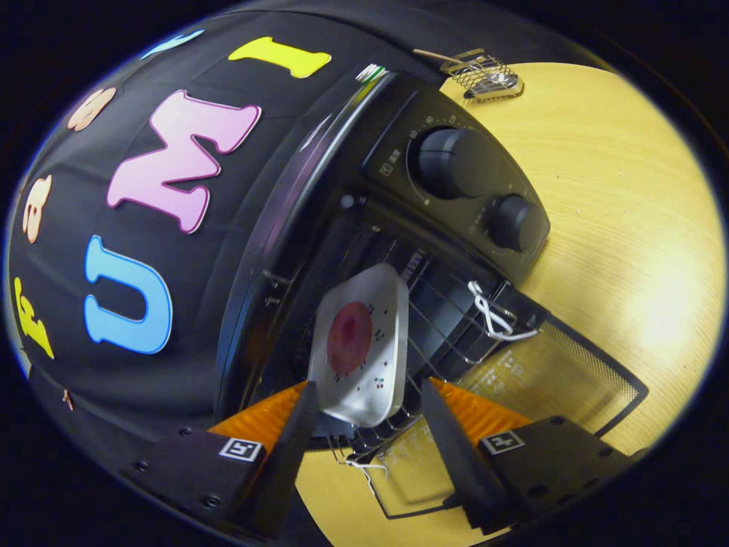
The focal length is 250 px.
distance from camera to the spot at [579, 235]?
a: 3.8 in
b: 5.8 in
b

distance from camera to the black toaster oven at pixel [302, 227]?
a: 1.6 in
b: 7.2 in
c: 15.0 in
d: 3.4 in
d

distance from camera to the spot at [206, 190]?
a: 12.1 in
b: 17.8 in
b

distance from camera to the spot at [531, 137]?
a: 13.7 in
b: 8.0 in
b

